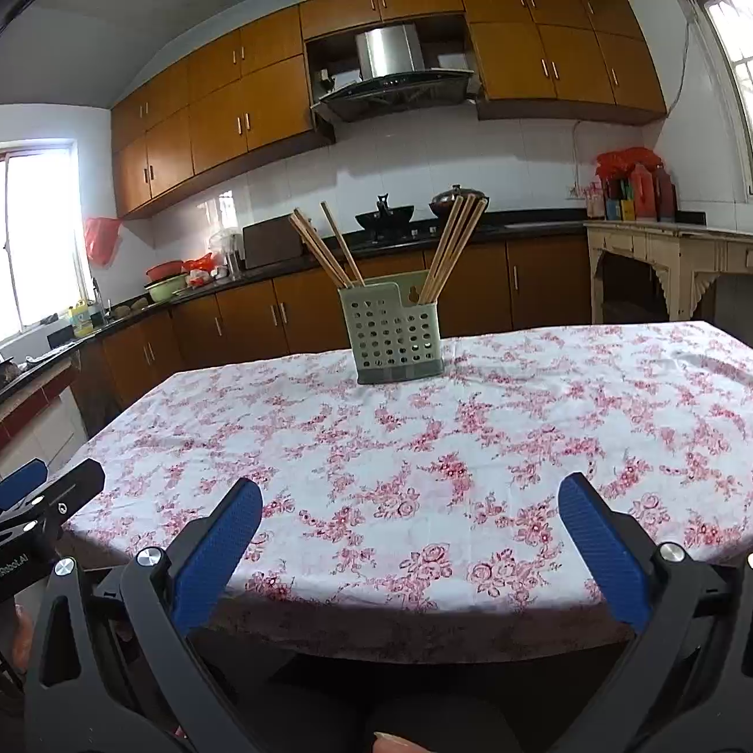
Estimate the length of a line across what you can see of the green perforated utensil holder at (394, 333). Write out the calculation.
True span ≈ 12.5 cm
Edge pixels: (349, 335), (437, 321)
Span in the image = √((437 - 349)² + (335 - 321)²) = 89 px
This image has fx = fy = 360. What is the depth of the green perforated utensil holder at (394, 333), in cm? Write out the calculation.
Depth = focal length × true span / span in the image = 360 × 12.5 / 89 = 50.6 cm
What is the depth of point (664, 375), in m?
0.406
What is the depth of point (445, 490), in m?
0.296
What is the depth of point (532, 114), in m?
1.600
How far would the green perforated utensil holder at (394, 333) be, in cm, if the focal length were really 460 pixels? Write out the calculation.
Depth = focal length × true span / span in the image = 460 × 12.5 / 89 = 64.6 cm
